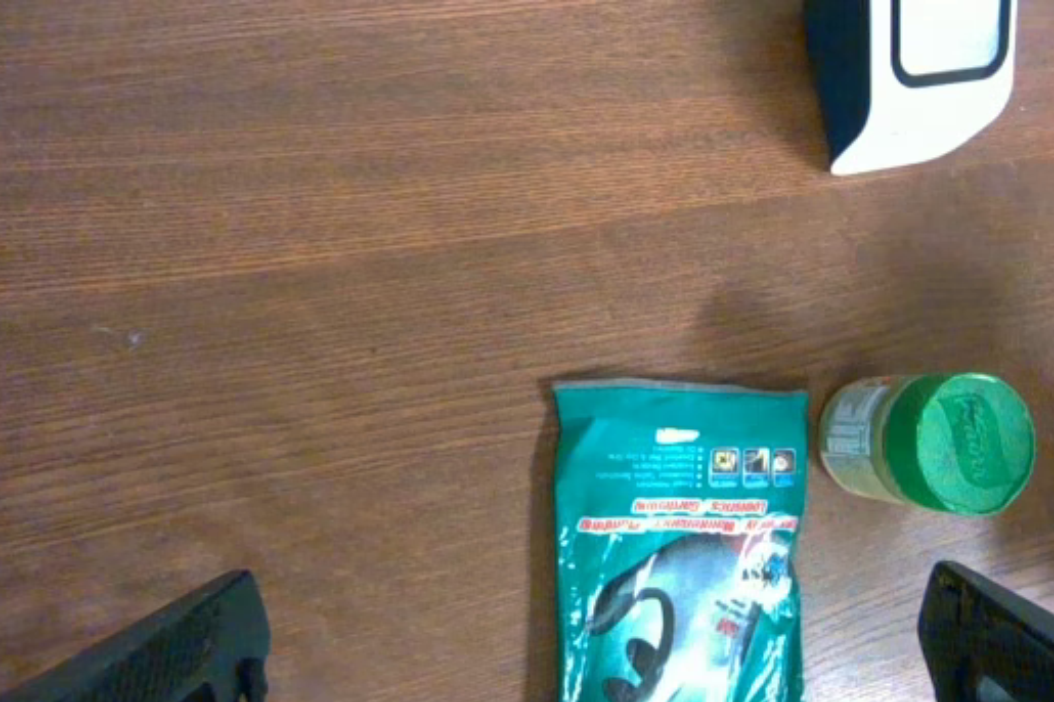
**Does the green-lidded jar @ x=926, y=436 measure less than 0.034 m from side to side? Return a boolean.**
False

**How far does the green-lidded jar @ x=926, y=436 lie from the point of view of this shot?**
Depth: 0.300 m.

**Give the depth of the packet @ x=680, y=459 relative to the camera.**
0.340 m.

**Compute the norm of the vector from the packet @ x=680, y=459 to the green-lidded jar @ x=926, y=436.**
Straight line: 0.115 m.

